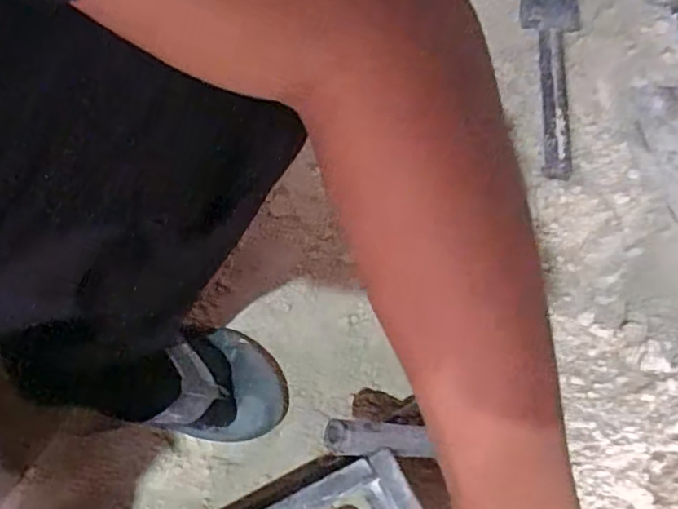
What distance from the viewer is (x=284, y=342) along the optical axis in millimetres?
641

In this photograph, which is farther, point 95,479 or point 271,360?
point 271,360

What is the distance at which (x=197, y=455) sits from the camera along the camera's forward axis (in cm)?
56.8

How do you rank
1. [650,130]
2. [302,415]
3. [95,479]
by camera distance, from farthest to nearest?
[650,130], [302,415], [95,479]

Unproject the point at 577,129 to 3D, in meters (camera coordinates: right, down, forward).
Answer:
(0.293, -0.158, 0.807)

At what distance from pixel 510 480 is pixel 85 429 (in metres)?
0.437

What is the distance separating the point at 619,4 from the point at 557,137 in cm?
26.2

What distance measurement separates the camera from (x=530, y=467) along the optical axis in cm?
26.5

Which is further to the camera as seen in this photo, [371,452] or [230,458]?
[230,458]

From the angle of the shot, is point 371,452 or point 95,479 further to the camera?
point 95,479

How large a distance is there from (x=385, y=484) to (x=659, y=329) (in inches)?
15.37

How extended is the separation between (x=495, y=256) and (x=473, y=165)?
0.036 metres

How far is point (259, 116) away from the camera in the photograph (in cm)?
28.7

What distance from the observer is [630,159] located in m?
0.789

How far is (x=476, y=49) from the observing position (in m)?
0.212

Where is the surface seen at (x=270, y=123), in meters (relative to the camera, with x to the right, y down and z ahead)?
(-0.036, -0.065, 0.292)

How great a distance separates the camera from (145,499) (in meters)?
0.544

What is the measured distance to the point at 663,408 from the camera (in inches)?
24.94

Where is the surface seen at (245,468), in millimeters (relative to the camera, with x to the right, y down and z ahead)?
(-96, 213, 576)

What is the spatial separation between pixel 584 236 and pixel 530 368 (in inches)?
21.14

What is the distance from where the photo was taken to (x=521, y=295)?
0.241 meters

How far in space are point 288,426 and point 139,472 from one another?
0.155 m

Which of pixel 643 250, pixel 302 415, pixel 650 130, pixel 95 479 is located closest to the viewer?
pixel 95 479
